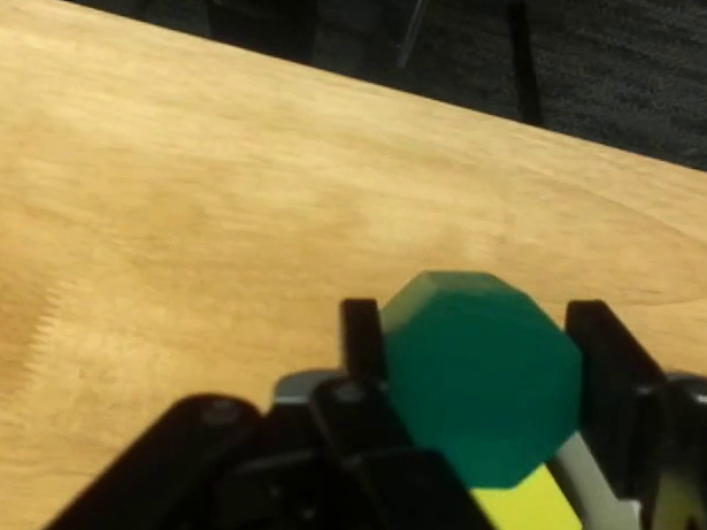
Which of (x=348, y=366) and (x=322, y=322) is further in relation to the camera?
(x=322, y=322)

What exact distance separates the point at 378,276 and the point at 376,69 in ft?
2.72

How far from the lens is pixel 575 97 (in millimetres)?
1103

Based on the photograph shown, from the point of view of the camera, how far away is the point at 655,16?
44.44 inches

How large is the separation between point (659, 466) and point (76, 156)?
0.23 metres

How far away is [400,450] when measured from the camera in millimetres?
106

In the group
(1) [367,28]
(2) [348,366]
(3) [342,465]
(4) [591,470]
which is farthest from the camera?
(1) [367,28]

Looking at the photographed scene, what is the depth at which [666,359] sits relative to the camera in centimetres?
29.5

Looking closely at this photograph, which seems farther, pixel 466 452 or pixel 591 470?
pixel 591 470

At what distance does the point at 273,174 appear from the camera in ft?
0.96

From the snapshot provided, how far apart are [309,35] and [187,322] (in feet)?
1.59

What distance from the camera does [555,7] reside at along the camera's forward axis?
1.12 metres

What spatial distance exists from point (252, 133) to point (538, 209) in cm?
10.4

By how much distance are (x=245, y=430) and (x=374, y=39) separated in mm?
1019

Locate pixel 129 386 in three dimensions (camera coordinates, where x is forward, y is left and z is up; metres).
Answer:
(0.278, 0.075, -0.040)

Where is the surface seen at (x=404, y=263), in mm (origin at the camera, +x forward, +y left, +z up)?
(292, -17, 0)

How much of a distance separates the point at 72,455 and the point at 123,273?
6.2cm

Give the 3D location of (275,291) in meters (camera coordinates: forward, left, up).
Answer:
(0.286, 0.027, -0.009)

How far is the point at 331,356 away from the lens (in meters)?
0.28

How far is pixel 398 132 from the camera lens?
0.978ft

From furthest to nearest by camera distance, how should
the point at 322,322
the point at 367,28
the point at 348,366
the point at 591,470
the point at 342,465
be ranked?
the point at 367,28
the point at 322,322
the point at 591,470
the point at 348,366
the point at 342,465

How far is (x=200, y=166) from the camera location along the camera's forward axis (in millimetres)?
290

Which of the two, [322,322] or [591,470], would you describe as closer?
[591,470]
